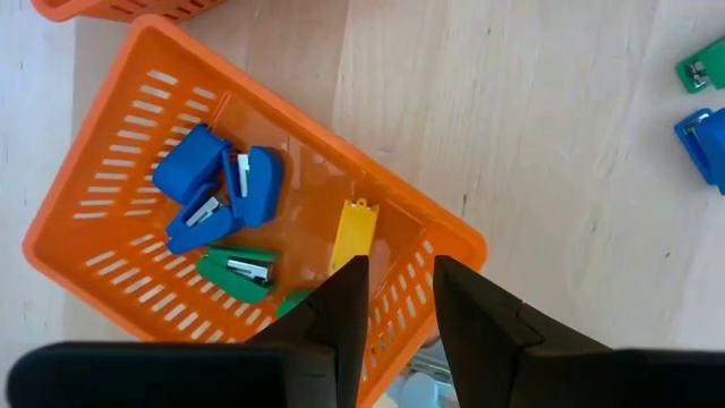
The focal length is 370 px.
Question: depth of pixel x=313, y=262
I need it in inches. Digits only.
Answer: 7.8

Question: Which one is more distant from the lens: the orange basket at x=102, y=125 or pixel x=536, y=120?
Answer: pixel x=536, y=120

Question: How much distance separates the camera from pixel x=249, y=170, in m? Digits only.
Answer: 0.176

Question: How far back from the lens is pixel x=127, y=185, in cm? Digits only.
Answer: 17.1

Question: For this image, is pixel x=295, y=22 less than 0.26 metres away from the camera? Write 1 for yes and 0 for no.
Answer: 1

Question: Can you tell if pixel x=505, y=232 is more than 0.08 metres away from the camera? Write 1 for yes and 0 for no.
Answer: 1

